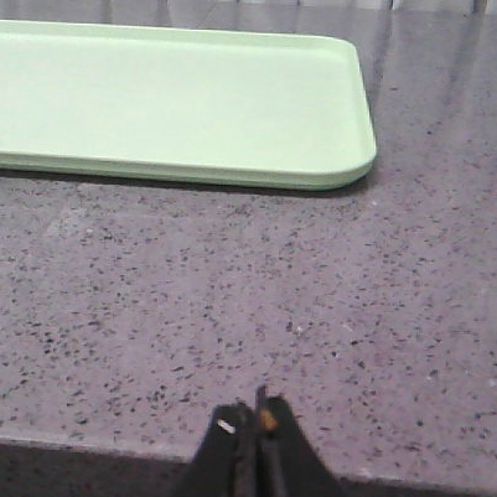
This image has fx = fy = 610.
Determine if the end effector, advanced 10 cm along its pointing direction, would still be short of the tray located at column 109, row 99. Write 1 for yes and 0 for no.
1
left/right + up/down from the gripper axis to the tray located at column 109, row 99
3.6 in left, 1.7 in up
